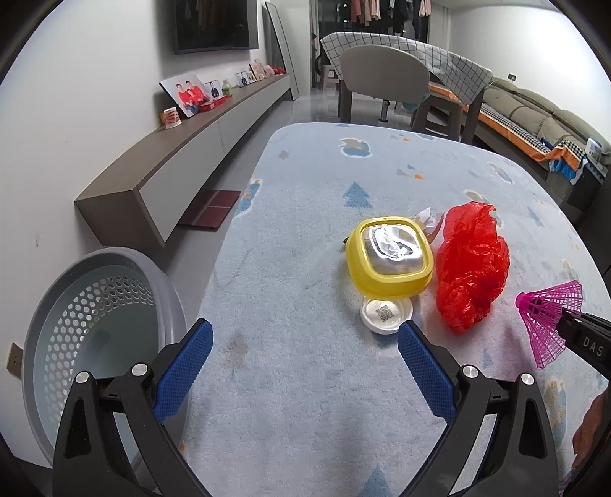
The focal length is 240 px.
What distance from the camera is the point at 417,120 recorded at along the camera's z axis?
1.18 meters

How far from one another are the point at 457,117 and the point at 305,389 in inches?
63.19

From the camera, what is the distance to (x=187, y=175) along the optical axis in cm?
65.5

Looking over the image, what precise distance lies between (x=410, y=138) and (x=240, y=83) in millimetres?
1564

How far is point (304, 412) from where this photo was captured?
12.6cm

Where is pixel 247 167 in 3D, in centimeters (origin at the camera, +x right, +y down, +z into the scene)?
(-32.8, -49.6, 121.8)

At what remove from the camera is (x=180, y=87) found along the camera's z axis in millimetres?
764

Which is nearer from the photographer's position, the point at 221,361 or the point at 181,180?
the point at 221,361

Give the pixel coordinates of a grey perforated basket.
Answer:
(103,337)

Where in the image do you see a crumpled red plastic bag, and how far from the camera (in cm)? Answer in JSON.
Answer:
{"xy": [472, 264], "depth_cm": 14.4}

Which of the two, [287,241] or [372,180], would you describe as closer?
[287,241]

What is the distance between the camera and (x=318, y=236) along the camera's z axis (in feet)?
0.75

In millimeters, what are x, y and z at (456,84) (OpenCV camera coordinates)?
(678, -776, 678)

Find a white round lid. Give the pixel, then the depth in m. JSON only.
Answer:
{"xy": [386, 315], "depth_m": 0.170}

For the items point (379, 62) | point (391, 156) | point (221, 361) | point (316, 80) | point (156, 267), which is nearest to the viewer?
point (221, 361)

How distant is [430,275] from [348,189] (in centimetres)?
16.2

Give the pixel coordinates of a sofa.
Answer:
(542, 122)

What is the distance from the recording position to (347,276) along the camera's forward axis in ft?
0.65

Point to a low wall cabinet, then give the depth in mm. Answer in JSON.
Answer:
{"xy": [183, 164], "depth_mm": 622}

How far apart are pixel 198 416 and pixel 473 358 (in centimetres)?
21.0

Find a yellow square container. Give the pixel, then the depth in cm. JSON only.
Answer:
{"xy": [390, 256], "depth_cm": 16.8}

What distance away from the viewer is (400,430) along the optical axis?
0.11m

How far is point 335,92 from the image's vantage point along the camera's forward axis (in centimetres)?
303.6
